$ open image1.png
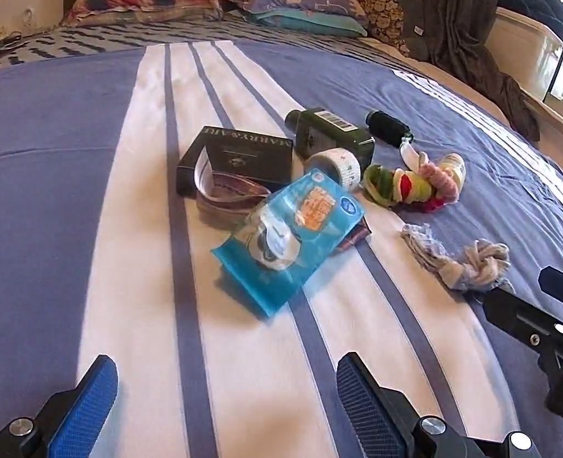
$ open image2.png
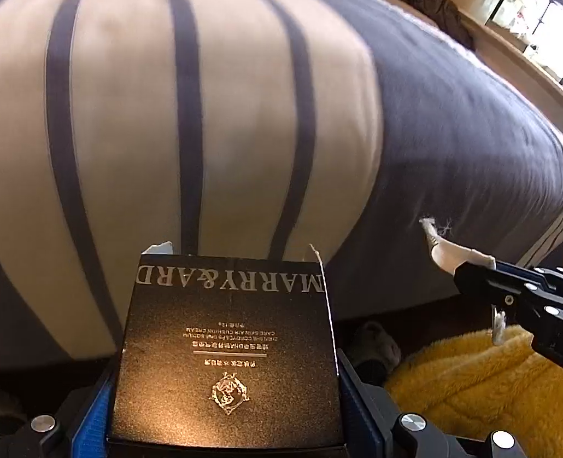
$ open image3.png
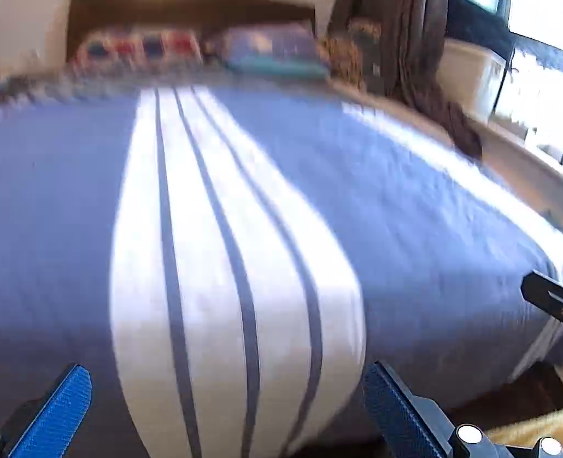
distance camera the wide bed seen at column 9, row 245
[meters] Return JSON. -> {"answer_m": 0.239}
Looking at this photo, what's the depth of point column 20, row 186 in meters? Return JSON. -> {"answer_m": 0.330}
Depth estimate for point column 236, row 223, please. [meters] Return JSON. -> {"answer_m": 0.327}
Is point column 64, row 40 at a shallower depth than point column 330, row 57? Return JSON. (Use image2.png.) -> {"answer": true}
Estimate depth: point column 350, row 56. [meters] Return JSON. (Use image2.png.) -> {"answer_m": 0.156}
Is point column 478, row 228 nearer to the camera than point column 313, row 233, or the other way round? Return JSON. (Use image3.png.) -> {"answer": "point column 313, row 233"}
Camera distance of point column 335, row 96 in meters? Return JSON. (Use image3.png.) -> {"answer_m": 1.365}
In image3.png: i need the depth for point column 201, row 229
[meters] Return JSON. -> {"answer_m": 0.309}
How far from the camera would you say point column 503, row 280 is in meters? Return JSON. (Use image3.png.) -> {"answer_m": 0.371}
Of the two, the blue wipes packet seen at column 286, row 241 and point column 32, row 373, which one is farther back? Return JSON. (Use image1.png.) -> {"answer": "blue wipes packet seen at column 286, row 241"}
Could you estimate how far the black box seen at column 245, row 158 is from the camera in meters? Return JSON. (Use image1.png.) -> {"answer_m": 0.216}
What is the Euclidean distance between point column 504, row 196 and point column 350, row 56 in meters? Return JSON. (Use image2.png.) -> {"answer_m": 0.196}
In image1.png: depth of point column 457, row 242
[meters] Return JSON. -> {"answer_m": 0.222}
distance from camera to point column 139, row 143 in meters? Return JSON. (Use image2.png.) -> {"answer_m": 0.122}
